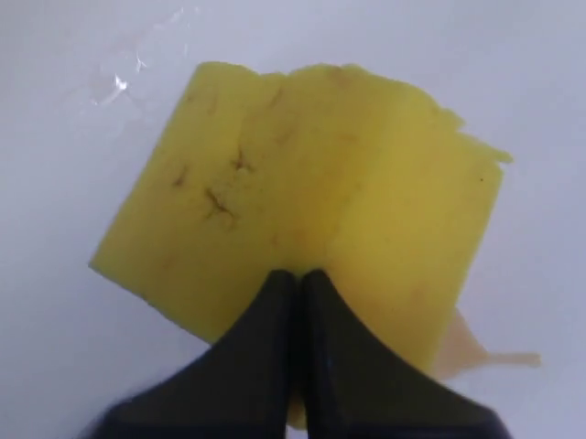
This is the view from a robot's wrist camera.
**Depth reading at the spot at (450,72) in cm? Return JSON.**
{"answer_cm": 22.7}

**quick check: the spot at (392,377) or the spot at (354,32) closer to cam? Return JSON.**
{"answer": "spot at (392,377)"}

**Verify: the spot at (570,213) has smaller depth from the camera than the spot at (110,145). Return JSON.**
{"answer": true}

**In this picture, how far from the camera is the spot at (40,261) in cm? Return JSON.**
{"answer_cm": 33.5}

**Estimate, in the real 3D scene, the distance from the spot at (392,377) to the spot at (40,261). Use cm. Return JSON.**
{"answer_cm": 33.4}

